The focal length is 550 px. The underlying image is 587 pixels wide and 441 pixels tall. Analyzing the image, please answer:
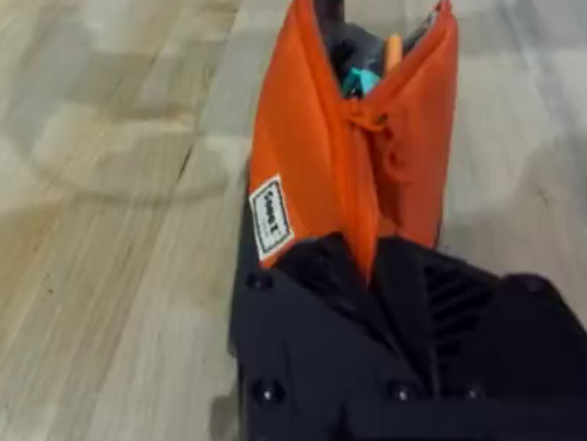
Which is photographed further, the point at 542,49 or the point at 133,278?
the point at 542,49

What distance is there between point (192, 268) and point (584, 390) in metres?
0.191

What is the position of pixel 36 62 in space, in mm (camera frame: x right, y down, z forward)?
(-181, -112, 368)

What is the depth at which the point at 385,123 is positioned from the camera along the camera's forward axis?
217 mm

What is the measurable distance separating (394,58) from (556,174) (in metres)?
0.125

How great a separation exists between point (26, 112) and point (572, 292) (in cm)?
32.9

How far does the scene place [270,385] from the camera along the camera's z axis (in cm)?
11.2

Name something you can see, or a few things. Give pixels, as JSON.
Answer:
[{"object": "orange pen", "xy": [393, 52]}]

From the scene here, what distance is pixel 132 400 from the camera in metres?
0.224

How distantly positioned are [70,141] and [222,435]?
0.199 metres

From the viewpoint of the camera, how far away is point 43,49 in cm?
38.0

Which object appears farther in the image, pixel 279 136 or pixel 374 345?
pixel 279 136

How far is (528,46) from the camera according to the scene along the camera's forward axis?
45.7cm

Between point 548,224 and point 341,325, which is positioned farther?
point 548,224

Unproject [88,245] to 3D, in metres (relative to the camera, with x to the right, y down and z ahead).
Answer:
(-0.105, 0.013, 0.272)

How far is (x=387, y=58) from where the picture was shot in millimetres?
326

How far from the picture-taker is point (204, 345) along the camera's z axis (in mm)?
245

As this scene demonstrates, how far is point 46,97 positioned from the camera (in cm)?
34.5
